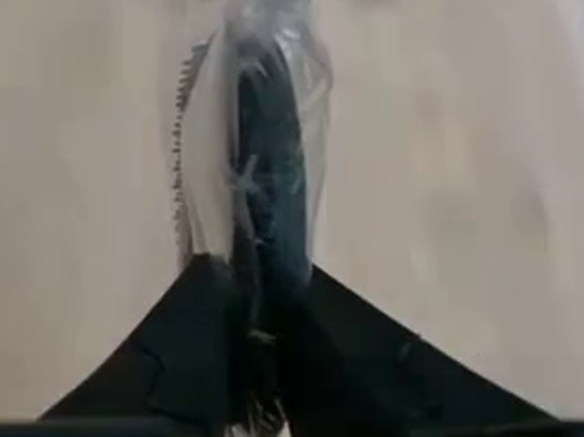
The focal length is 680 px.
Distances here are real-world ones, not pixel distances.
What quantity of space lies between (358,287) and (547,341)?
106 mm

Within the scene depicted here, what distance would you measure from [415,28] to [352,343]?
395mm

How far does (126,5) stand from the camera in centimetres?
34.8

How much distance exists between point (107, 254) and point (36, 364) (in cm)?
5.5

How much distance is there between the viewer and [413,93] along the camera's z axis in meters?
0.41

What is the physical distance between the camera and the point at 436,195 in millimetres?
383

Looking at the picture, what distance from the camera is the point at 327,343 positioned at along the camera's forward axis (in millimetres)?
76

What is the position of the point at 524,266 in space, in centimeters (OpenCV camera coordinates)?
(12.1, 2.5, 38.6)

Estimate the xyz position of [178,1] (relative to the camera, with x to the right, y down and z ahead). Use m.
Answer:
(-0.063, -0.122, 0.365)

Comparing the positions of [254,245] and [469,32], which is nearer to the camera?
[254,245]

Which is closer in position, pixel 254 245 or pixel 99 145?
pixel 254 245

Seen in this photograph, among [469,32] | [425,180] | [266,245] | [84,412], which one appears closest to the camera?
[84,412]

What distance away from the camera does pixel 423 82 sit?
42.1 centimetres

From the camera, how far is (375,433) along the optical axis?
0.06 m

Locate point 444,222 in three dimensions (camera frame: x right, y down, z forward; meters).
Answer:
(0.078, 0.001, 0.376)

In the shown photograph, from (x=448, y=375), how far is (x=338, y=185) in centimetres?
28.8

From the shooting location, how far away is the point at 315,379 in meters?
0.08

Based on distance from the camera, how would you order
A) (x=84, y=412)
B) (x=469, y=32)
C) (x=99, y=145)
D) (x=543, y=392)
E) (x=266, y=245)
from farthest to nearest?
(x=469, y=32) → (x=543, y=392) → (x=99, y=145) → (x=266, y=245) → (x=84, y=412)

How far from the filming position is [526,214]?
0.41 meters

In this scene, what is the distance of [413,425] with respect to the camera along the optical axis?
0.06m

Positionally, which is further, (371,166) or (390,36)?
(390,36)

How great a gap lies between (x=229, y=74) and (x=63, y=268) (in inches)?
8.05

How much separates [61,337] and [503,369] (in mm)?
211
